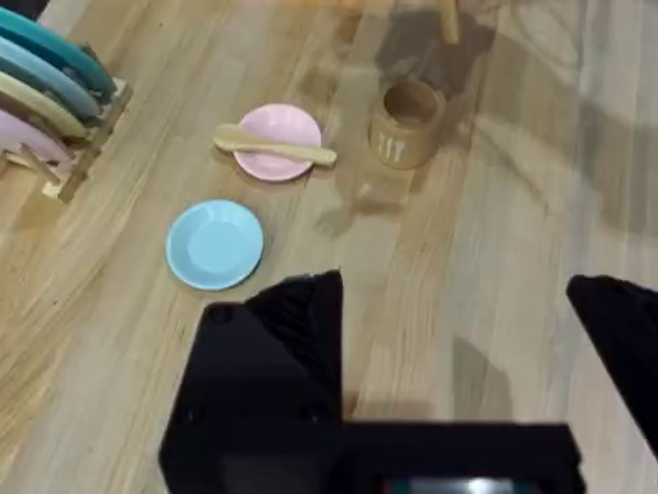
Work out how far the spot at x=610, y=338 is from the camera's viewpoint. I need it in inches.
5.6
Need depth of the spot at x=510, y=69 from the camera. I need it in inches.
19.3
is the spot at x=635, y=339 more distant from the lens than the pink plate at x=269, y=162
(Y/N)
N
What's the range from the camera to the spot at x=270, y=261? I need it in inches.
16.4
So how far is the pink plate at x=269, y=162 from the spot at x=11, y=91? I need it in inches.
7.6
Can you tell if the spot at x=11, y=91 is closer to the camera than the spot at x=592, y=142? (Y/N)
Y
